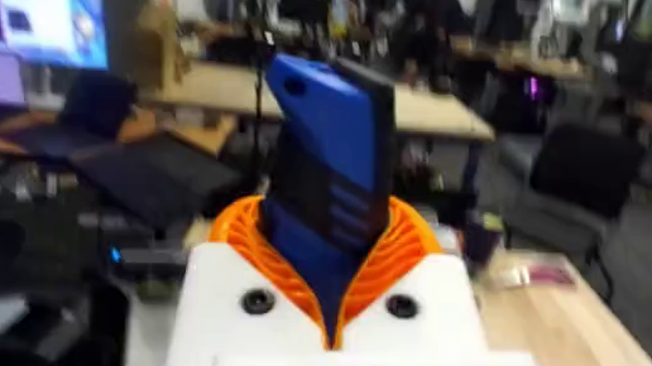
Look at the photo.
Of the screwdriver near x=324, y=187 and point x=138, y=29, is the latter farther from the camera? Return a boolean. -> True
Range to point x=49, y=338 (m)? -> About 0.362 m.
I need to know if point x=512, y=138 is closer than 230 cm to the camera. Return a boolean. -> False
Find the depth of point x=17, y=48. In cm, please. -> Point x=17, y=48 sits about 178.6 cm away.
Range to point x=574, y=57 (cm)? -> Looks like 421.6 cm.
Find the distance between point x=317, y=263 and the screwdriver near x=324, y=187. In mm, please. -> The distance is about 29 mm.
